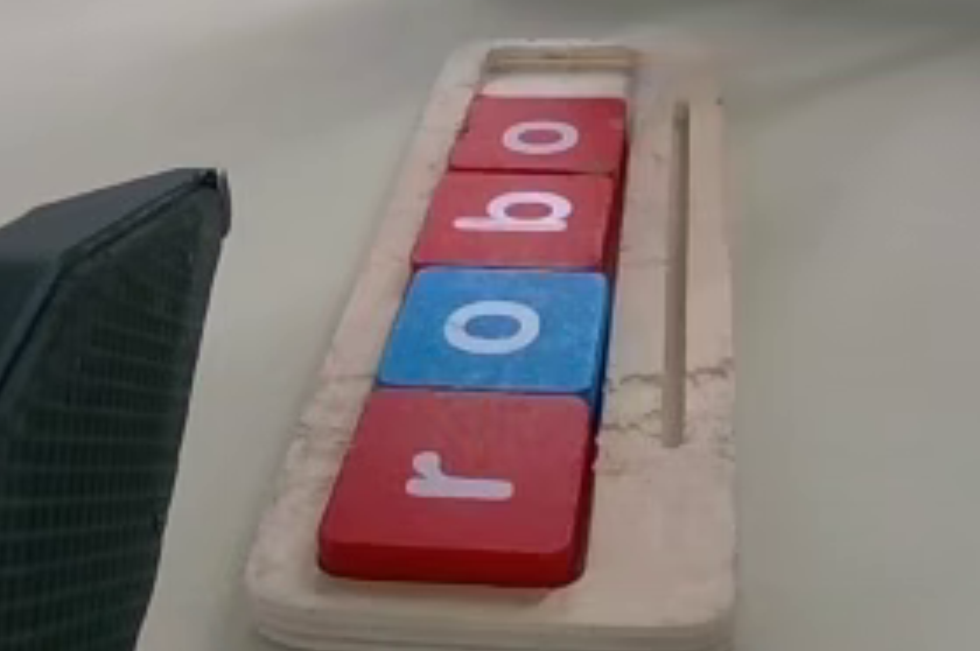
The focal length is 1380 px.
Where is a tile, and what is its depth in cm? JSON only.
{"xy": [460, 484], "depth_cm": 16.8}
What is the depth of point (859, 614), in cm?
17.0
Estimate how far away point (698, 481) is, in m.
0.17
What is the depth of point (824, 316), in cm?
22.6
